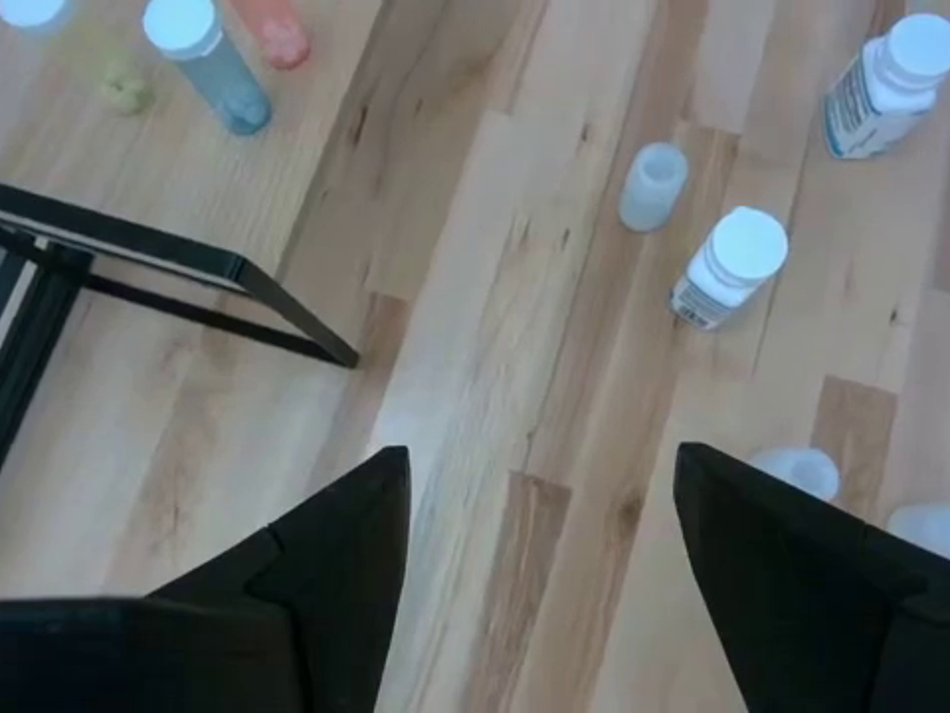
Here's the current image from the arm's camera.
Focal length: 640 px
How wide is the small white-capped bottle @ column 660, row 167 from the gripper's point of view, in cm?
Edge to edge, the small white-capped bottle @ column 660, row 167 spans 3.1 cm.
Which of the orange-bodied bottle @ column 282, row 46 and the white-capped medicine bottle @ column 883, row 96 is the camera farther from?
As for the orange-bodied bottle @ column 282, row 46 and the white-capped medicine bottle @ column 883, row 96, the farther away is the white-capped medicine bottle.
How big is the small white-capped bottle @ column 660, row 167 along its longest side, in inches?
The physical length of the small white-capped bottle @ column 660, row 167 comes to roughly 2.4 in.
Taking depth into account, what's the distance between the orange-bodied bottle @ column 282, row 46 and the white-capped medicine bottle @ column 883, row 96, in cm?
The Euclidean distance from the orange-bodied bottle @ column 282, row 46 to the white-capped medicine bottle @ column 883, row 96 measures 33.7 cm.
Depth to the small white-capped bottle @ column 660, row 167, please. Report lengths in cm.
The distance between the lens and the small white-capped bottle @ column 660, row 167 is 37.3 cm.
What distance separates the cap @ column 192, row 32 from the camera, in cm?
Along the camera's viewing axis, the cap @ column 192, row 32 is 23.4 cm out.
